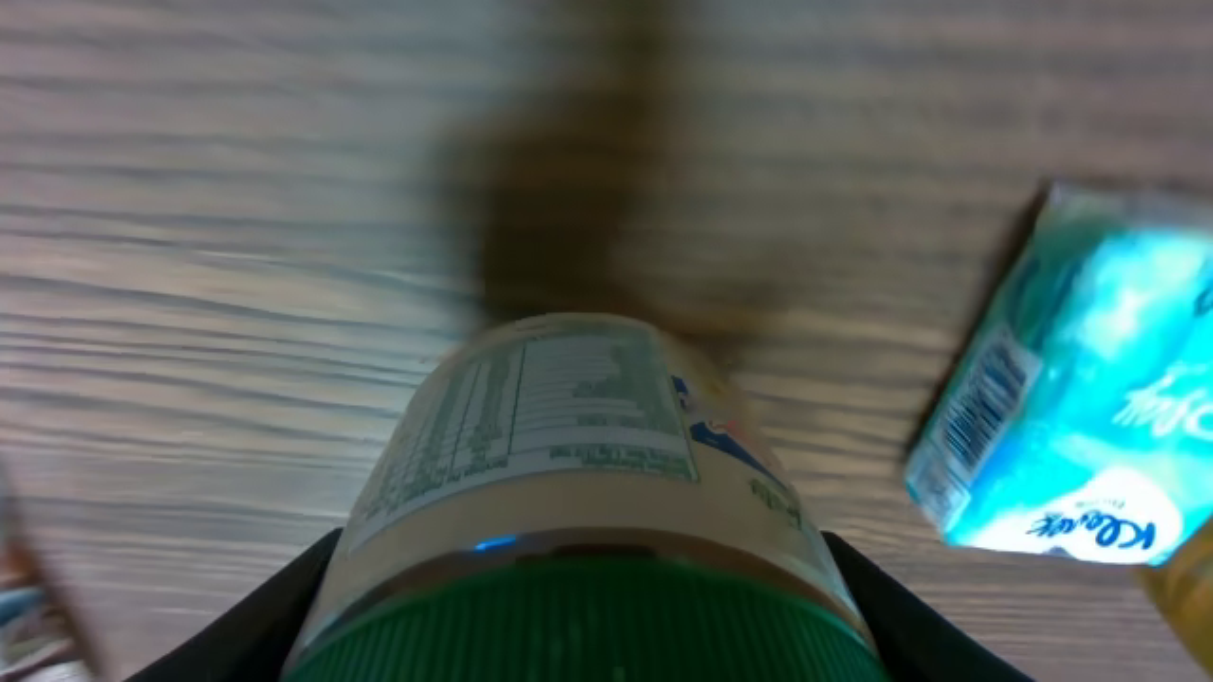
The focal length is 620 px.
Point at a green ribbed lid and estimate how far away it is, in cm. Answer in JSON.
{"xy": [561, 618], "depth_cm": 5.4}
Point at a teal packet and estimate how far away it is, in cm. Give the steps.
Location: (1058, 466)
Endpoints: (1054, 554), (1083, 190)
Size in pixels = sqrt((1083 - 1054)^2 + (554 - 190)^2) = 365 px
Physical size: about 7.6 cm
Depth = focal length * physical size / size in pixels = 620 * 7.6 / 365 = 12.9 cm
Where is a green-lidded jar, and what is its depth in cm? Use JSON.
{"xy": [582, 542], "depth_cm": 6.1}
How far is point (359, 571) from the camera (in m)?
0.067
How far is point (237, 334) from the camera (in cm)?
13.3
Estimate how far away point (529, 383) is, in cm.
8.8
